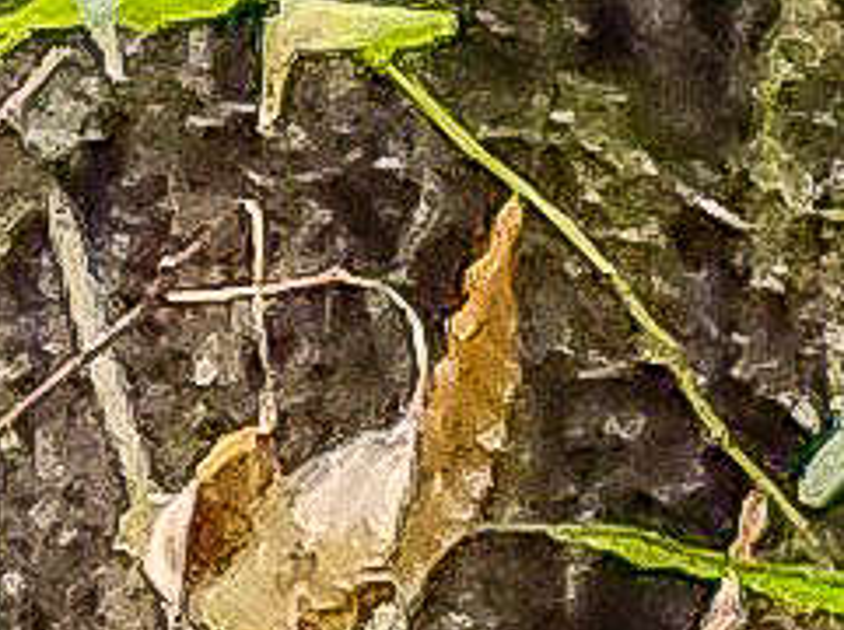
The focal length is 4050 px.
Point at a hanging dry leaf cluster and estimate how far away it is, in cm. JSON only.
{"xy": [348, 495], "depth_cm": 76.1}
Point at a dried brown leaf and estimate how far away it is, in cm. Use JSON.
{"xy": [464, 411], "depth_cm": 77.0}
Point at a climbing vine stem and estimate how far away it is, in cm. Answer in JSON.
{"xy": [621, 292], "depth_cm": 80.6}
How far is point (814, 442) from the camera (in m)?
0.829
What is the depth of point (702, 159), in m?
0.834
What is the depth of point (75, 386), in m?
0.882
